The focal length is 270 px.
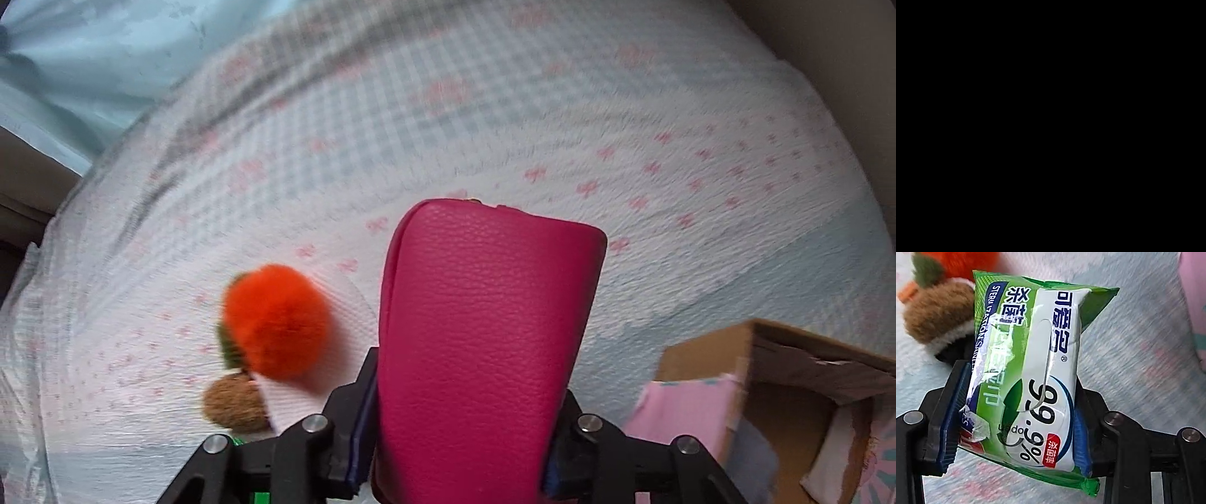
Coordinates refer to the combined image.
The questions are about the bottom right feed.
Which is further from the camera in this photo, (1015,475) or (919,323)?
(1015,475)

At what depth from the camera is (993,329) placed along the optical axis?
9.1cm

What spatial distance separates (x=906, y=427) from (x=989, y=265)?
17.9 cm

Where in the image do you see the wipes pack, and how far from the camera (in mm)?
(1031, 366), 87 mm

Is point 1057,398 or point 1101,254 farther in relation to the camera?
point 1101,254

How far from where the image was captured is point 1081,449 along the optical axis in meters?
0.080

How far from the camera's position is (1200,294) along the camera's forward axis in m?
0.231

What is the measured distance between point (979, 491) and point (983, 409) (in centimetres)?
16.4

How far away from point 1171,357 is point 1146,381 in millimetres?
39

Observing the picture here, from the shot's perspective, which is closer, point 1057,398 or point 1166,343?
point 1057,398

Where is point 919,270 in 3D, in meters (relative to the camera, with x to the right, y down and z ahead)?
(-0.108, -0.084, 0.186)

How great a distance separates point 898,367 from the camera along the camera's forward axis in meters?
0.219

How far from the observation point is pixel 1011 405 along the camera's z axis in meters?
0.085

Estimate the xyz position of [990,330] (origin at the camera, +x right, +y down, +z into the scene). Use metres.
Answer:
(-0.021, -0.017, 0.091)

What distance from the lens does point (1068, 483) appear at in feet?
0.332

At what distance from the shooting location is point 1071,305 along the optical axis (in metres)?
0.091

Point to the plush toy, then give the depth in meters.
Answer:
(950, 267), 0.187 meters

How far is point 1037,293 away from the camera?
93mm
